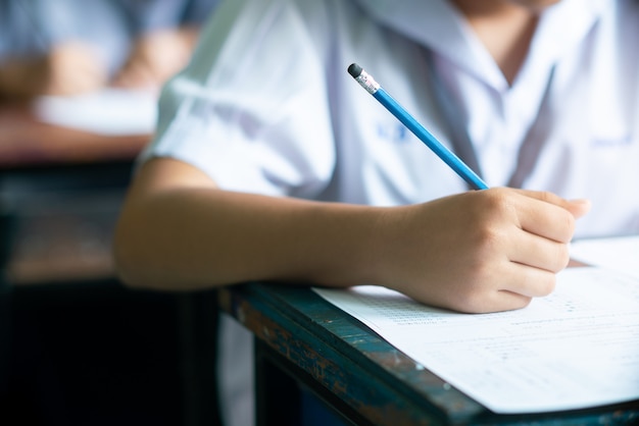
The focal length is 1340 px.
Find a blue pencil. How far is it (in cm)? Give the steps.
Pixel: (415, 126)
Edge pixels: (349, 66), (486, 189)
Size in the image = sqrt((486 - 349)**2 + (189 - 66)**2) = 184 px
Physical size ~ 10.5 cm
Distance = focal length * physical size / size in the image = 1340 * 10.5 / 184 = 76.5 cm
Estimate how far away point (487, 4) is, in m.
0.972
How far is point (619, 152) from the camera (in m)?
1.000
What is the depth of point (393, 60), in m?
0.975
